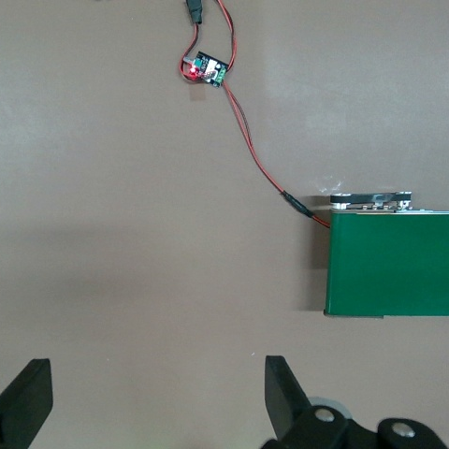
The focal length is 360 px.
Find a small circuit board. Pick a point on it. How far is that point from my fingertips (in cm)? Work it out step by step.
Where the fingertips would meet: at (160, 365), depth ≈ 16.4 cm
Small circuit board: at (206, 67), depth ≈ 52.7 cm
Forward = object depth - fingertip depth = 52.7 - 16.4 = 36.3 cm
Right of the fingertips ≈ 4.4 cm
Down from the fingertips ≈ -29.7 cm
Distance = √(forward² + right² + down²) = √(36.3² + 4.4² + (-29.7)²) = 47.1 cm
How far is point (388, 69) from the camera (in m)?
0.524
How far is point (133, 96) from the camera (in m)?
0.551
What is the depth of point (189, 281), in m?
0.598
